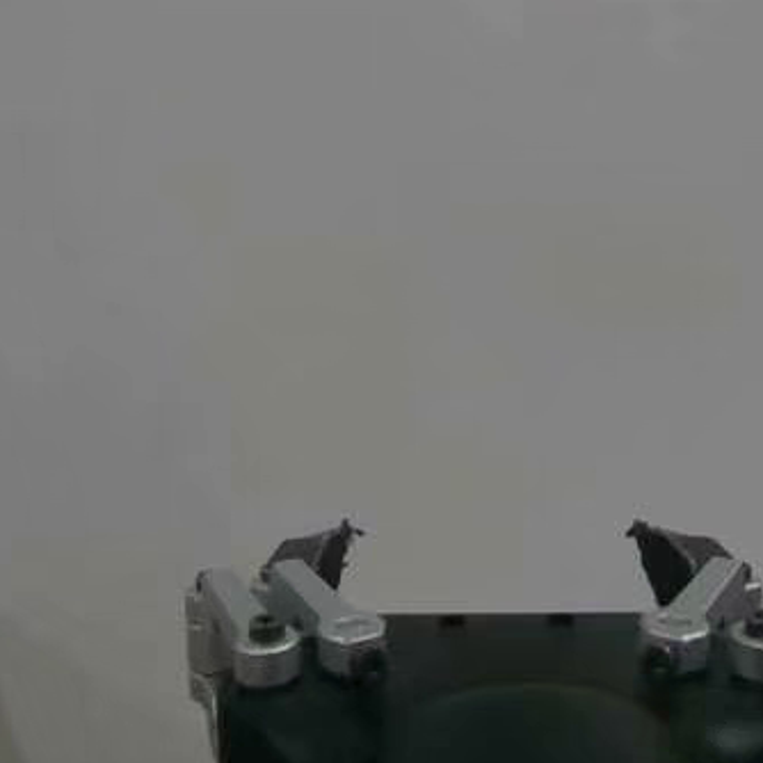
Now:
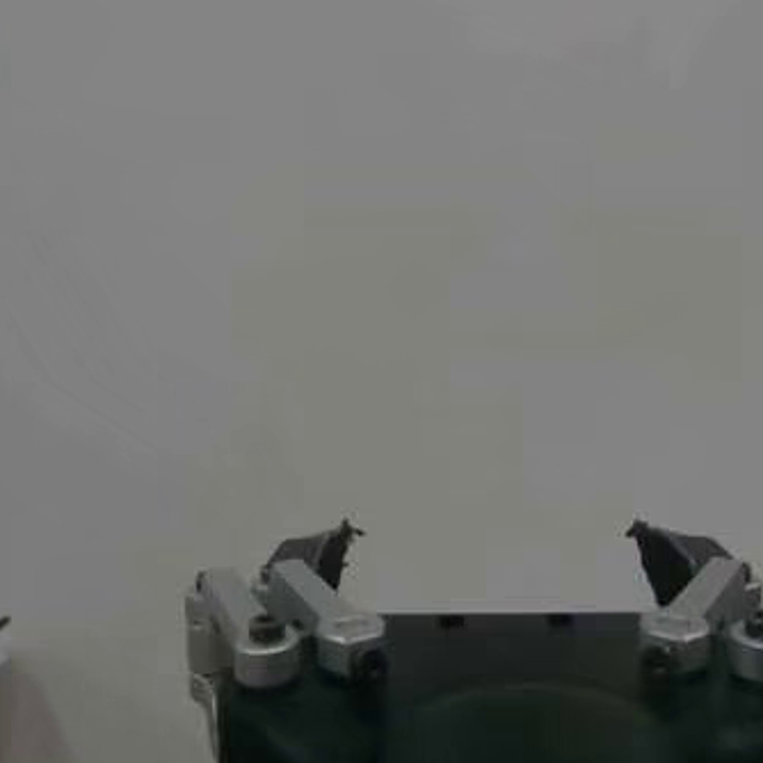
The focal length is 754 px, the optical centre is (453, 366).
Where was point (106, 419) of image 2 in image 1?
[54, 372]
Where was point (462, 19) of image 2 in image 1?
out of view
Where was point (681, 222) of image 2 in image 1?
[650, 216]
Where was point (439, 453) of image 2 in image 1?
[391, 431]
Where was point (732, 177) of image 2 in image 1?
[704, 174]
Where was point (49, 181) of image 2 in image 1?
[8, 124]
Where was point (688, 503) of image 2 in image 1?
[636, 499]
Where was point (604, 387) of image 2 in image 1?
[560, 376]
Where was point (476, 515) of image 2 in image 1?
[423, 495]
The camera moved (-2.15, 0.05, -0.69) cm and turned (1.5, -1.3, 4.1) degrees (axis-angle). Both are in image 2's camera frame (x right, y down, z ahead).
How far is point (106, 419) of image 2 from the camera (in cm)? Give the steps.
Same point in image 1: (54, 372)
Lens distortion: small
Without the rotation = (54, 372) rotated by (-1.5, 1.3, -4.1) degrees = (77, 419)
Shift in x = 77 - 106 = -29 px
Pixels from centre = 77 - 453 = -376 px
Depth = (focal length * move right - pixels from centre * move ahead) / shift = (754 * (-2.15) - (-376) * (-0.69)) / (-29) = (-1621.1 - 259.44) / (-29) = -1880.54 / (-29) = 64.8 cm
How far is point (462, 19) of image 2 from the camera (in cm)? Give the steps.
Same point in image 1: out of view, so can't triangulate
Depth ~ 59.7 cm
